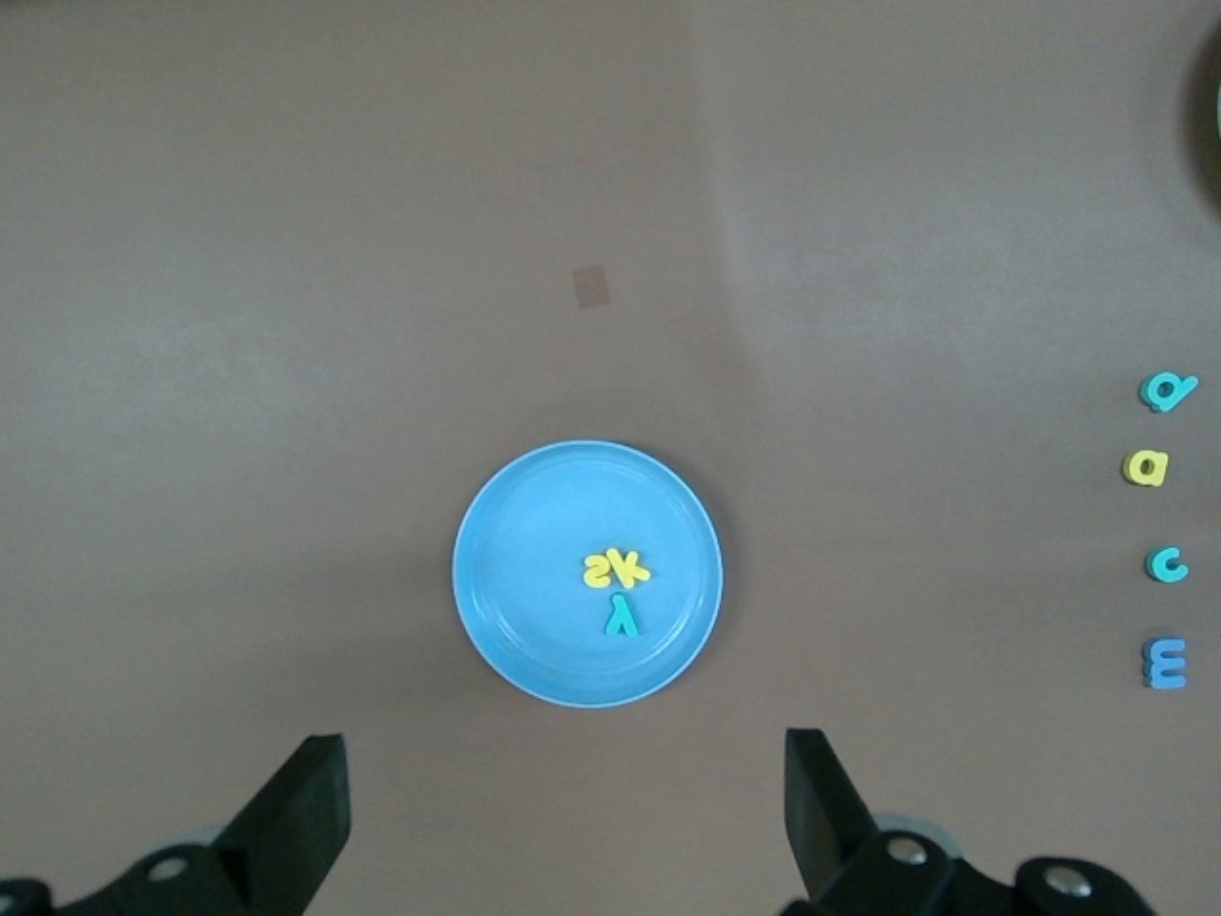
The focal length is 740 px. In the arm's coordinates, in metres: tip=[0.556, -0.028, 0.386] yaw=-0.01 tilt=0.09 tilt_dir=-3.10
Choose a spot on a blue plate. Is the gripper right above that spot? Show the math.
Blue plate: pixel (554, 529)
Spot straight below the gripper: (648, 501)
Gap right in the image ≈ -0.072 m
Gap up in the image ≈ -0.021 m
Image right, in the arm's axes = (cos(yaw), sin(yaw)) = (cos(-0.01), sin(-0.01)) = (1.000, -0.010)
Image up, in the arm's axes = (-sin(yaw), cos(yaw)) = (0.010, 1.000)
Move = gap right × image right + gap up × image up = -0.072 × (1.000, -0.010) + (-0.021) × (0.010, 1.000) = (-0.072, -0.020) m
Goal = tip + move = (0.556, -0.028) + (-0.072, -0.020) = (0.484, -0.048) m
Length of the move = √((-0.072)² + (-0.020)²) = 0.075 m
Lined up (within 0.02 m)? 0.075 ≥ 0.02, so no
